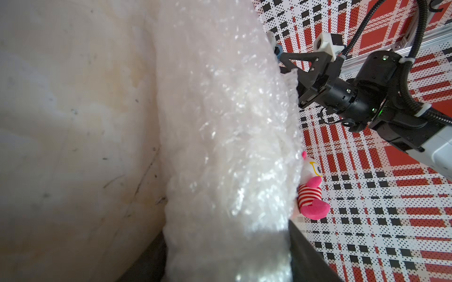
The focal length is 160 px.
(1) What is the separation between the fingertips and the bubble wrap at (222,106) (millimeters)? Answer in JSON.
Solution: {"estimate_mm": 71}
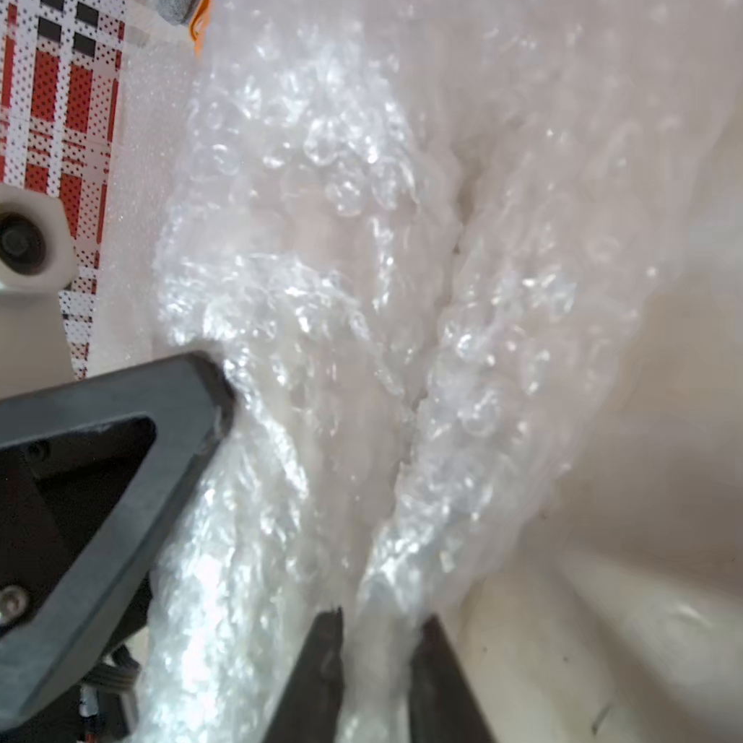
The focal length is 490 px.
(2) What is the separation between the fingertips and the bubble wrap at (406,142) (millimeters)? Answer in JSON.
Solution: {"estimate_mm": 92}
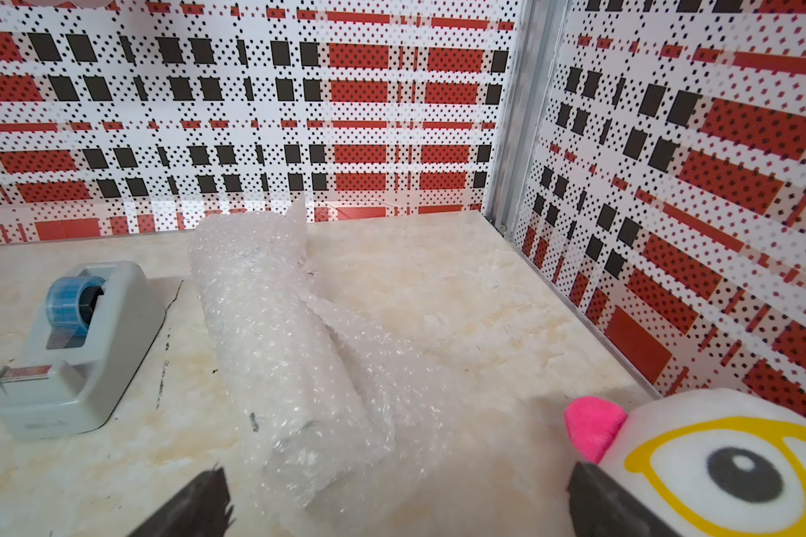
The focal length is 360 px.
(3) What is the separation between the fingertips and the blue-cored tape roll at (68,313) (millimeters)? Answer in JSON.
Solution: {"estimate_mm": 259}
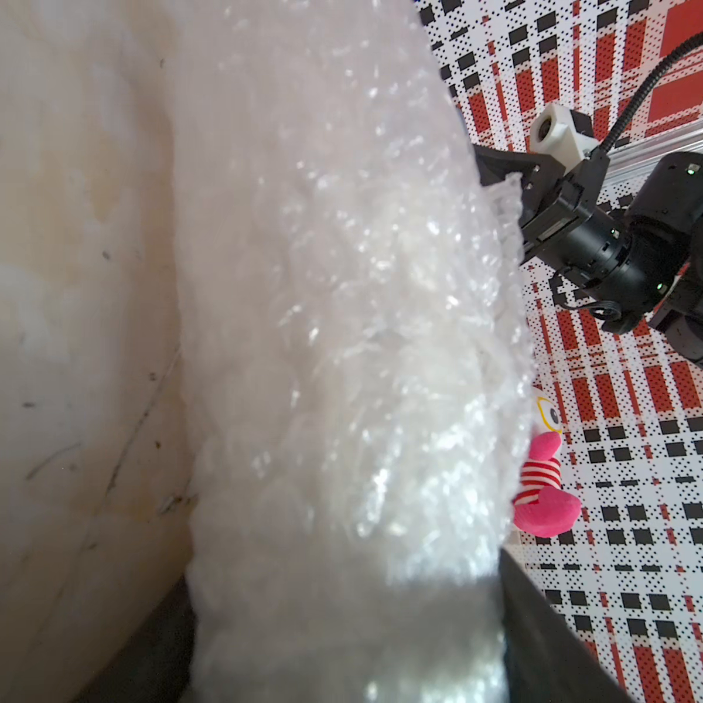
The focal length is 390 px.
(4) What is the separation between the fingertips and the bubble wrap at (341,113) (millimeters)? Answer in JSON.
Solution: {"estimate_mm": 92}
